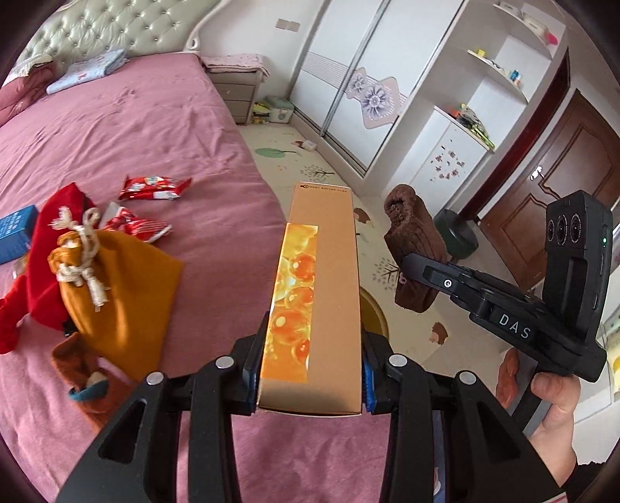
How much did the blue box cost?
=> I can't tell the blue box's price from the photo.
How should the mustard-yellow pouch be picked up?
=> Gently pinch its gathered neck.
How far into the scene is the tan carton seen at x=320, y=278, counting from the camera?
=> about 98 millimeters
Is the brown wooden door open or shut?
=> It looks shut.
